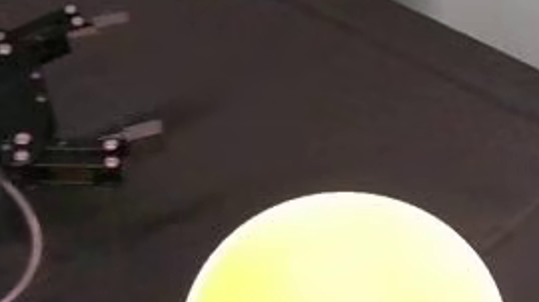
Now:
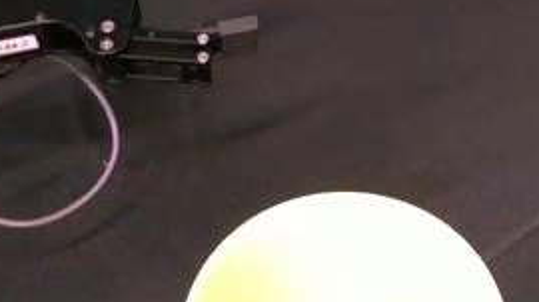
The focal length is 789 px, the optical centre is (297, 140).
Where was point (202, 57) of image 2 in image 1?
[111, 161]
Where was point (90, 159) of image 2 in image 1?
[13, 259]
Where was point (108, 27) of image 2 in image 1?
[23, 138]
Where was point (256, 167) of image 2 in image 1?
[174, 255]
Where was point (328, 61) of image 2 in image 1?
[241, 149]
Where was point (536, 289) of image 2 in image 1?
out of view
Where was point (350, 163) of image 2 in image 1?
hidden
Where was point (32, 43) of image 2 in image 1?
out of view
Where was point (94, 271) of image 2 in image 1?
out of view
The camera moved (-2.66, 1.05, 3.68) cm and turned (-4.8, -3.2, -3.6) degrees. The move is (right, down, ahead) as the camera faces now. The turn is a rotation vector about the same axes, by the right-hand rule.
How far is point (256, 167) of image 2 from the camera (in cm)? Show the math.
Same point in image 1: (174, 255)
Lens distortion: small
With the camera's turn undone = (174, 255) rotated by (4.8, 3.2, 3.6) degrees = (215, 181)
Parallax in x = 215 - 256 = -41 px
Pixels from centre = 215 - 297 = -82 px
Depth = (focal length · move right - pixels from centre · move ahead) / parallax = (789 · (-2.66) - (-82) · 3.68) / (-41) = (-2098.74 - (-301.76)) / (-41) = -1796.98 / (-41) = 43.8 cm
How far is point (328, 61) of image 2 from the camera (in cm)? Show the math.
Same point in image 1: (241, 149)
Lens distortion: small
With the camera's turn undone = (241, 149) rotated by (4.8, 3.2, 3.6) degrees = (287, 81)
Parallax in x = 287 - 328 = -41 px
Pixels from centre = 287 - 297 = -10 px
Depth = (focal length · move right - pixels from centre · move ahead) / parallax = (789 · (-2.66) - (-10) · 3.68) / (-41) = (-2098.74 - (-36.8)) / (-41) = -2061.94 / (-41) = 50.3 cm
